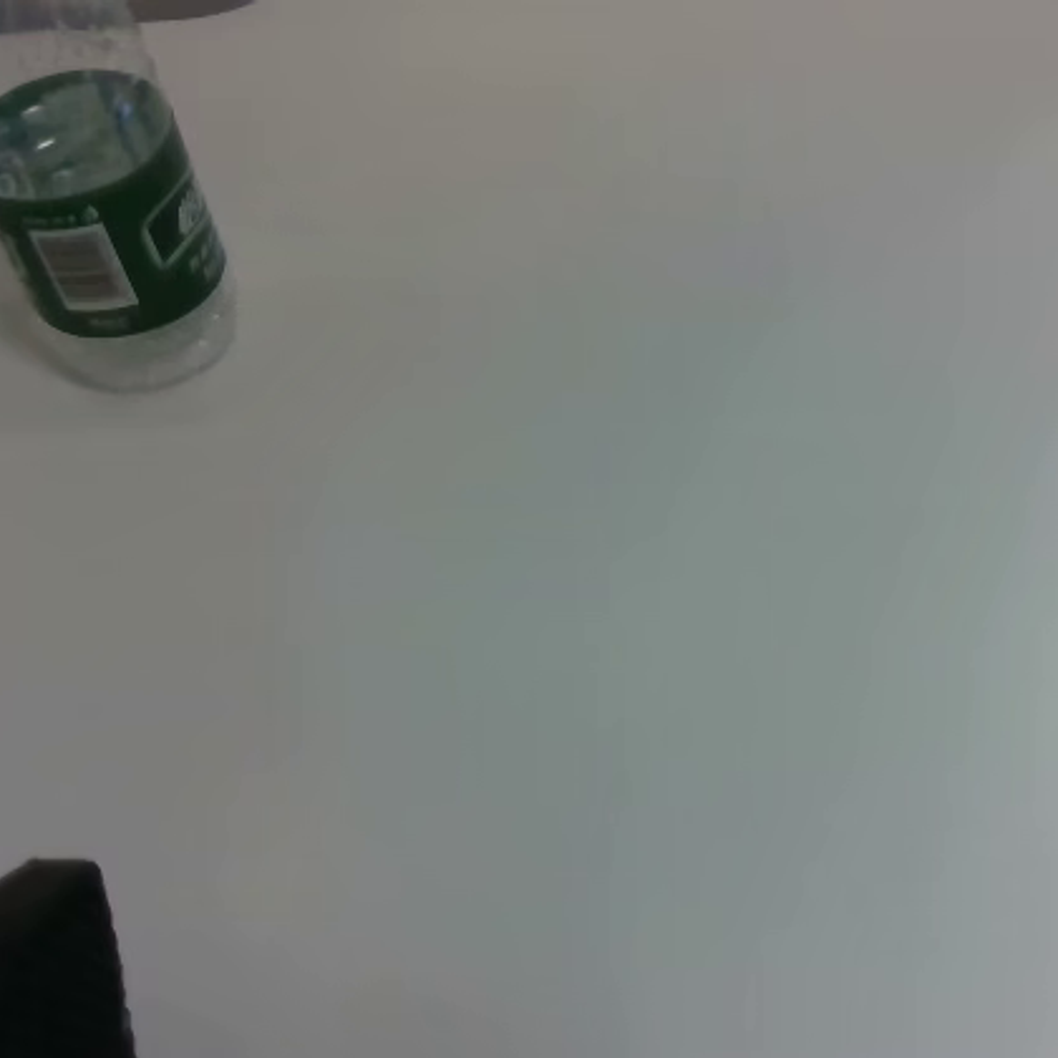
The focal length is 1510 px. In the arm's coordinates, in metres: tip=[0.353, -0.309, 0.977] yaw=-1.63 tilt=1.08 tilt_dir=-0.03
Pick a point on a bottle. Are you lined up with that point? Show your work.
Bottle: at (44, 94)
Spot straight below the gripper: below the picture
Gap right in the picture ≈ -0.177 m
Gap up in the picture ≈ 0.293 m
Picture right, in the arm's axes = (cos(yaw), sin(yaw)) = (cos(-1.63), sin(-1.63)) = (-0.059, -0.998)
Picture up, in the arm's axes = (-sin(yaw), cos(yaw)) = (0.998, -0.059)
Move = gap right · picture right + gap up · picture up = -0.177 · (-0.059, -0.998) + 0.293 · (0.998, -0.059) = (0.303, 0.159) m
New position = tip + move = (0.353, -0.309) + (0.303, 0.159) = (0.656, -0.150) m
Length of the move = √(0.303² + 0.159²) = 0.342 m
Lined up (within 0.02 m)? 0.342 ≥ 0.02, so no
